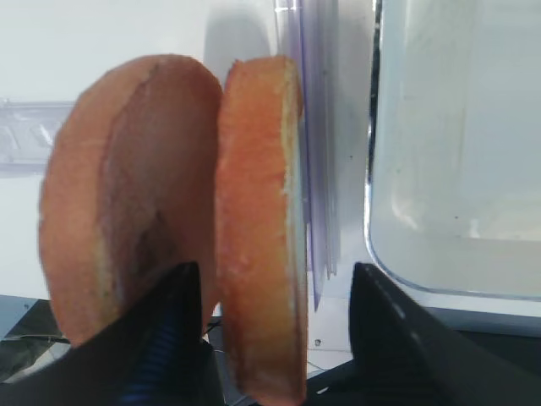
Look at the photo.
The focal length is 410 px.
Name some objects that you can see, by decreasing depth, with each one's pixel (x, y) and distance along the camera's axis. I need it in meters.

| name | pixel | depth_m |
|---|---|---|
| clear plastic container | [57, 49] | 0.170 |
| clear plastic container | [454, 183] | 0.165 |

